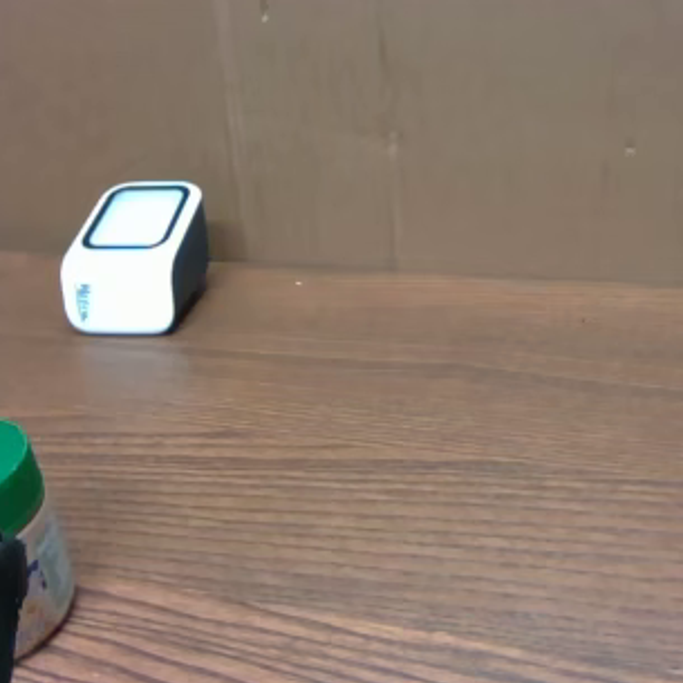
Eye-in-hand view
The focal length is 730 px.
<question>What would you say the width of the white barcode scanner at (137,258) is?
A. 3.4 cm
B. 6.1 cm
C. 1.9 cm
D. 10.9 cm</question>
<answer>D</answer>
